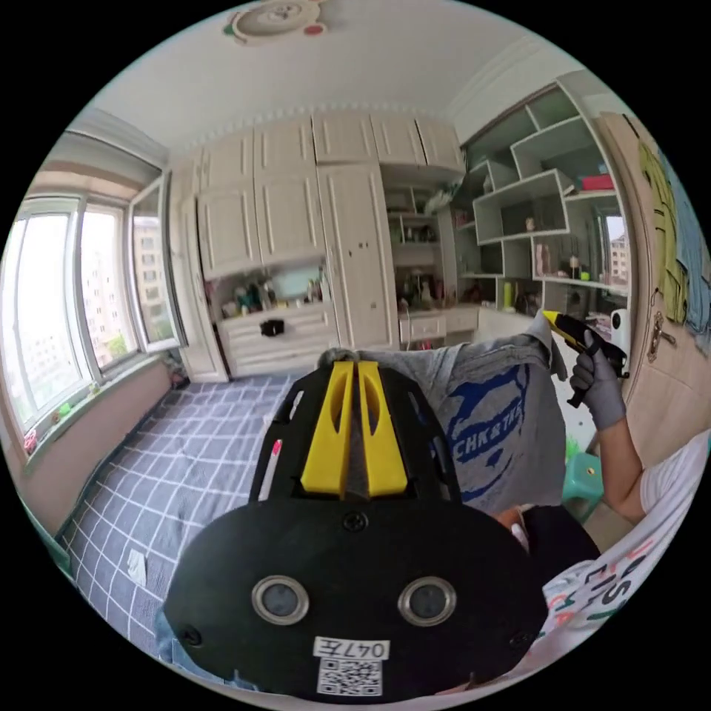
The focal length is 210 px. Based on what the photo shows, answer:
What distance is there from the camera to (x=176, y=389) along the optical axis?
2.296m

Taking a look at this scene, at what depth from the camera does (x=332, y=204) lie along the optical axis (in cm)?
188.3

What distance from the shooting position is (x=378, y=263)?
2155 mm

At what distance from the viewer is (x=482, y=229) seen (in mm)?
2150

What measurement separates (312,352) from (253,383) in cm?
85.1

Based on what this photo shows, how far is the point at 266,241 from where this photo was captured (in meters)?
1.950

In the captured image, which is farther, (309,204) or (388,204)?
(388,204)

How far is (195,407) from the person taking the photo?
194.1cm

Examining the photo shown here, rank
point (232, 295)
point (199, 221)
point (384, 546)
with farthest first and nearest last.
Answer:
point (232, 295) > point (199, 221) > point (384, 546)

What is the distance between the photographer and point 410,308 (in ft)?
8.792

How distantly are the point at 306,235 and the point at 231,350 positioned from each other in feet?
5.379

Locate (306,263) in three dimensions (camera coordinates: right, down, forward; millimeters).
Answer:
(-626, -1195, 2363)

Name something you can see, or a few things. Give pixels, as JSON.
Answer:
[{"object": "gray t-shirt", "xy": [498, 422]}]

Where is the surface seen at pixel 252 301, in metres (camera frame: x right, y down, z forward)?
(-1.350, -0.754, 2.426)

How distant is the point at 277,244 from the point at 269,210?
0.425 metres

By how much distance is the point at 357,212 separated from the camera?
1933 mm

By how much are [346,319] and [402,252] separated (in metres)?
1.516

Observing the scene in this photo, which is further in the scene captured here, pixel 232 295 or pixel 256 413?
pixel 232 295
